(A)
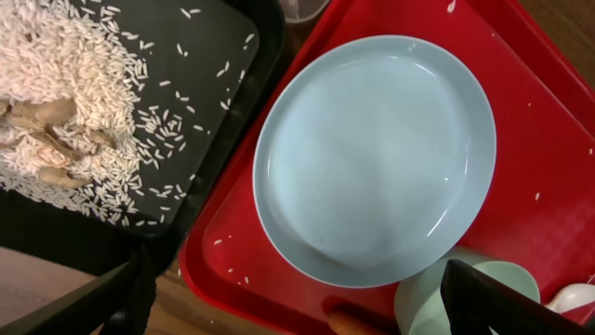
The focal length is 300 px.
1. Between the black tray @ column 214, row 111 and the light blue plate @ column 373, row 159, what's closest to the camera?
black tray
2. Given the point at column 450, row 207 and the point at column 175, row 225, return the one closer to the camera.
point at column 175, row 225
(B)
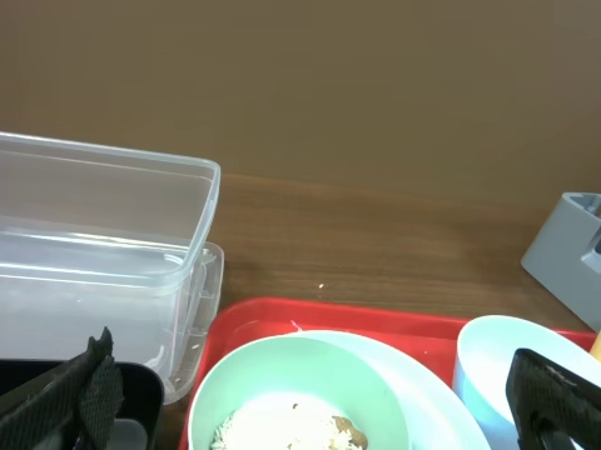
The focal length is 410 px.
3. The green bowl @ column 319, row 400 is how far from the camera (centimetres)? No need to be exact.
28
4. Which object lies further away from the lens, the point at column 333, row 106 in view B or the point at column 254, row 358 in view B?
point at column 333, row 106 in view B
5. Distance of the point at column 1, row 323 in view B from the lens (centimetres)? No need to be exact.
29
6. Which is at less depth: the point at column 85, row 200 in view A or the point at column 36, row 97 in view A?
point at column 36, row 97 in view A
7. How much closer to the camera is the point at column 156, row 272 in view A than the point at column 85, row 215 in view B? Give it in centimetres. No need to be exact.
21
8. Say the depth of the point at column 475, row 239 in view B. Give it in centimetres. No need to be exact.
55
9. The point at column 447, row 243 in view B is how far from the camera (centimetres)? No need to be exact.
53
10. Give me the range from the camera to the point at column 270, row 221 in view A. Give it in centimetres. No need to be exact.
21
